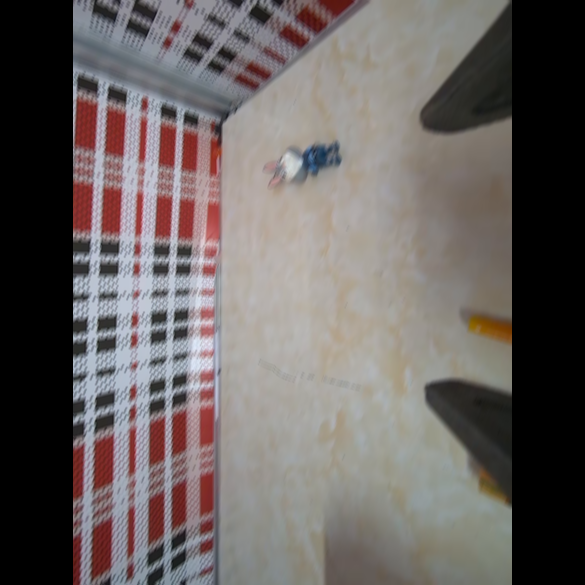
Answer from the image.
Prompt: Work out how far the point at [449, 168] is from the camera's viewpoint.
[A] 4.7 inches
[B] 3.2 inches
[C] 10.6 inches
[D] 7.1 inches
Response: D

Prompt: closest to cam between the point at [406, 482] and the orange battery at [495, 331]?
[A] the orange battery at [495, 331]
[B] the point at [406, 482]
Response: A

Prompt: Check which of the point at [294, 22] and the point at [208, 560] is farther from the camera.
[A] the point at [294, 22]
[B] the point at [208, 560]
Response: B

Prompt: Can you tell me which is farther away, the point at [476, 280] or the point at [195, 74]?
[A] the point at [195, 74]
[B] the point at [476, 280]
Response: A

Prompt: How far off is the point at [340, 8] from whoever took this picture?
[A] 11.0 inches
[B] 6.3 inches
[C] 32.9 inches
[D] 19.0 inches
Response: A

